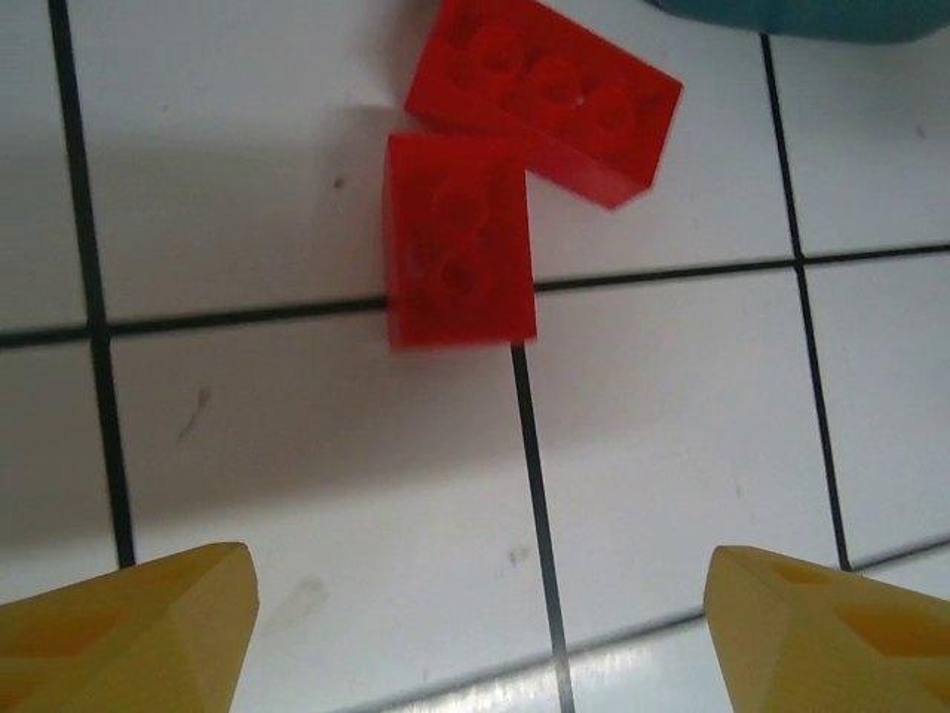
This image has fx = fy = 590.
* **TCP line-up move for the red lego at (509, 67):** Right: 0.3 in; up: 2.9 in
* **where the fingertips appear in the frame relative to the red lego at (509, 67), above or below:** Below
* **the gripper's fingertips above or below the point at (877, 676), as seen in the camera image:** Above
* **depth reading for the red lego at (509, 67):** 5.4 in
